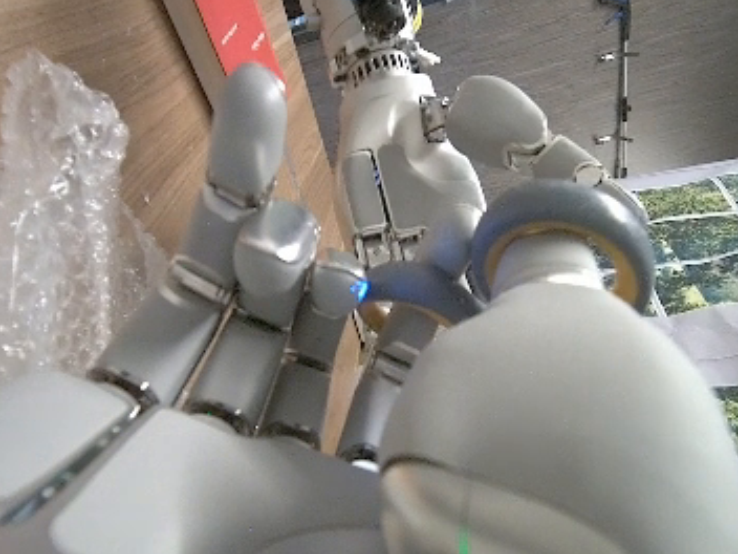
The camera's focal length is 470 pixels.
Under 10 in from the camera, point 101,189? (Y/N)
Y
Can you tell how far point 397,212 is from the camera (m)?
approx. 0.280 m
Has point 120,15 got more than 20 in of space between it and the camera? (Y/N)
N
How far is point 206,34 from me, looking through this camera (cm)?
approx. 45.6 cm
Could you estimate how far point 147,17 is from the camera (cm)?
approx. 41.8 cm
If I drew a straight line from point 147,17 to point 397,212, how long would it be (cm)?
approx. 30.0 cm
